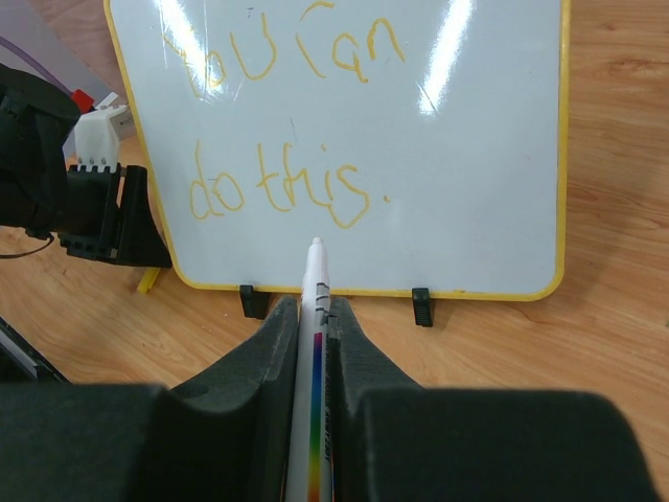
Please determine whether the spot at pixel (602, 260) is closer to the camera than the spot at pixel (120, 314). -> Yes
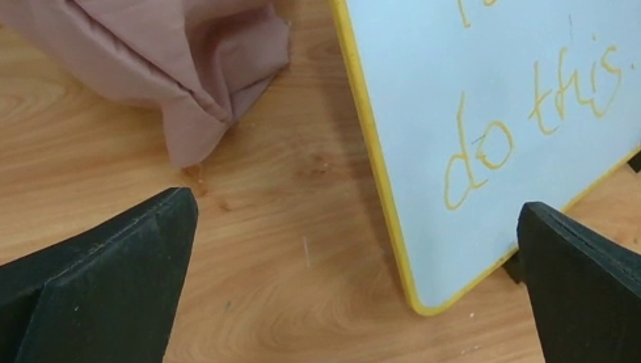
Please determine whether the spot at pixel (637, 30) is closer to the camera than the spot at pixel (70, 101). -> Yes
